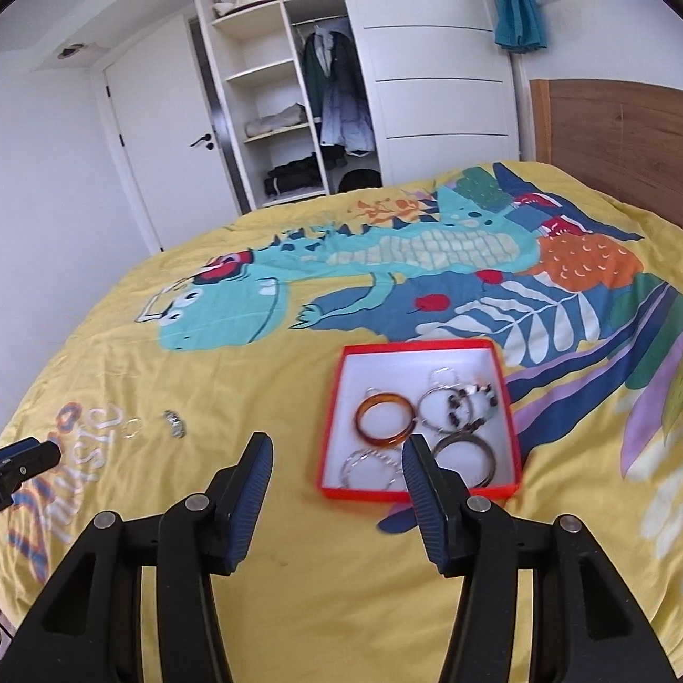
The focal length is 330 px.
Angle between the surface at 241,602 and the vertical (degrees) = 90 deg
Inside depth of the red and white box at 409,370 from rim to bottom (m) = 0.027 m
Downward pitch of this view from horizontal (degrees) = 39 deg
